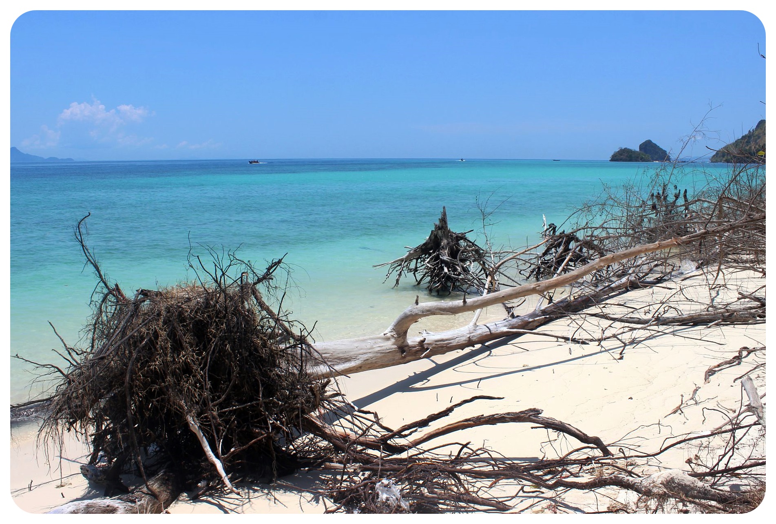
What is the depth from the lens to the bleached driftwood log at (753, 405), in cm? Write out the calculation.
Edge pixels: (744, 376), (765, 428)
Physical size across the view ≈ 31.1 cm
Size in the image = √((765 - 744)² + (428 - 376)²) = 56 px
Focal length ≈ 500 px
Distance = focal length × physical size / size in the image = 500 × 31.1 / 56 = 277.7 cm
